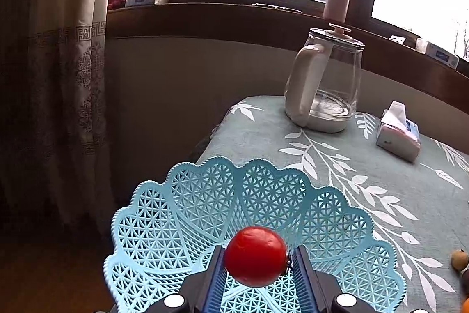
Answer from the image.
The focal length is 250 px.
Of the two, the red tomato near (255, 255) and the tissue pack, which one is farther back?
the tissue pack
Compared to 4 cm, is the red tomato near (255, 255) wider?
no
